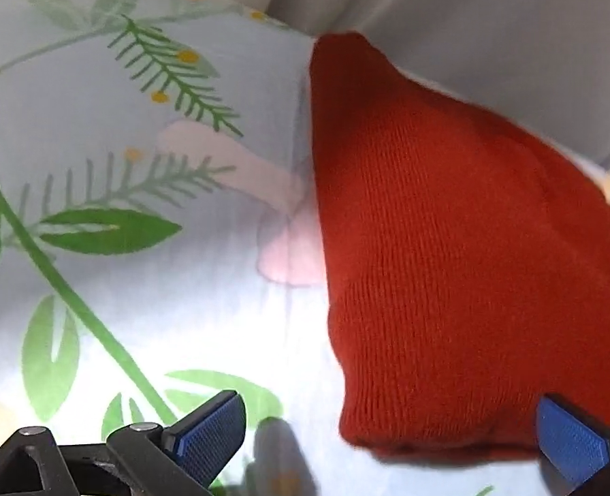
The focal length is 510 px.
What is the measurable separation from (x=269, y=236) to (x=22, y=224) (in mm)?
109

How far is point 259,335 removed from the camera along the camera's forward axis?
198 mm

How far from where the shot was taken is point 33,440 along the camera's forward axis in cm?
8.8

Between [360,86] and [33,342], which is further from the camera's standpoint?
[360,86]

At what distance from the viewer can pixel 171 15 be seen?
0.975 feet

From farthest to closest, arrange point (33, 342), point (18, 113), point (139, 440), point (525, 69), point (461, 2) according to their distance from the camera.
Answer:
point (525, 69) > point (461, 2) > point (18, 113) > point (33, 342) > point (139, 440)

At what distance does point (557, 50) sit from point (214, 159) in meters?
0.358

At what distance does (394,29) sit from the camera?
1.375 ft

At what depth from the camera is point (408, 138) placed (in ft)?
0.709

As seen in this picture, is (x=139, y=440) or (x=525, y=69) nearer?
(x=139, y=440)

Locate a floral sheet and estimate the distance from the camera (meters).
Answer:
(13, 132), 0.204 meters

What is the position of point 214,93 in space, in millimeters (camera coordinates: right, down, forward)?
(-53, -86, 276)

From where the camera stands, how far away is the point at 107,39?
0.264 meters

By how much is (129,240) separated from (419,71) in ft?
1.150

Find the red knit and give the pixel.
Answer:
(455, 268)

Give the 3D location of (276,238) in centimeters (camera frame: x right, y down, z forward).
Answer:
(-1.3, -0.5, 23.2)

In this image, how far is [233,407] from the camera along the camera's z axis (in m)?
0.129

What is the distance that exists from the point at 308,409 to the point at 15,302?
0.116 m

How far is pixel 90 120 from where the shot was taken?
228 mm
